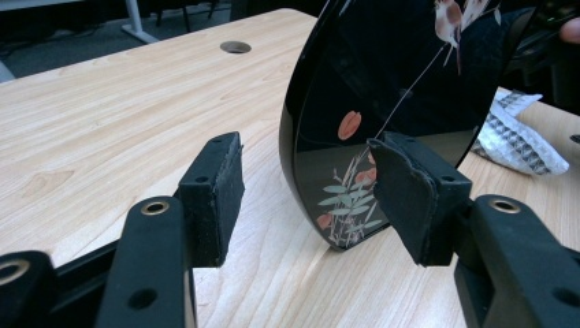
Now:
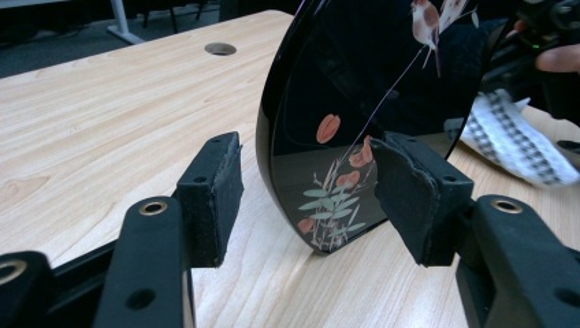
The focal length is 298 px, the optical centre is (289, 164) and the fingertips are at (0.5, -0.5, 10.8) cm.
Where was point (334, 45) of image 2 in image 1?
[348, 44]
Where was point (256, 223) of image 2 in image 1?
[273, 219]
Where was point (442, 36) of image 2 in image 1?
[464, 33]
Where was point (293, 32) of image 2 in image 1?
[317, 31]
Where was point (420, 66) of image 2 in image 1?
[441, 64]
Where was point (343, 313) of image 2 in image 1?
[360, 308]
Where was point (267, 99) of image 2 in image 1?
[291, 96]
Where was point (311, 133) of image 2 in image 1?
[332, 130]
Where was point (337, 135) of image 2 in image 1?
[357, 132]
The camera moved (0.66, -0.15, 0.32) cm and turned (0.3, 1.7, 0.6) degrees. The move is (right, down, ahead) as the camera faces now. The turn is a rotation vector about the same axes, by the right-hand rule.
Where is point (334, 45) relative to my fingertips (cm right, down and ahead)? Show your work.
In image 1: (348, 44)
Lens distortion: small
With the camera's turn undone = (348, 44) rotated by (-0.3, -1.7, -0.6) degrees = (338, 46)
Disparity in x = 338 - 334 = 4 px, too small to triangulate
Depth by eye ≈ 13.2 cm
Right of the camera = (x - centre x) · depth / focal length = (334 - 289) · 13.2 / 298 = 2.0 cm
Down from the camera = (y - centre y) · depth / focal length = (45 - 164) · 13.2 / 298 = -5.3 cm
From the fingertips = (right, down, depth) - fingertips = (2.0, -5.3, 13.2) - (0.5, -0.5, 10.8) = (1.5, -4.8, 2.4) cm
Would the fingertips close on that exact spot? no
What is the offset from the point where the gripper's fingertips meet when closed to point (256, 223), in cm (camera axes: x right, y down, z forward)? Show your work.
In image 1: (273, 219)
Lens distortion: small
With the camera's turn undone = (273, 219) rotated by (-0.3, -1.7, -0.6) degrees = (265, 221)
Disparity in x = 265 - 256 = 9 px, too small to triangulate
Depth by eye ≈ 24.0 cm
Right of the camera = (x - centre x) · depth / focal length = (256 - 289) · 24.0 / 298 = -2.7 cm
Down from the camera = (y - centre y) · depth / focal length = (223 - 164) · 24.0 / 298 = 4.8 cm
From the fingertips = (right, down, depth) - fingertips = (-2.7, 4.8, 24.0) - (0.5, -0.5, 10.8) = (-3.2, 5.3, 13.2) cm
Would the fingertips close on that exact spot? no
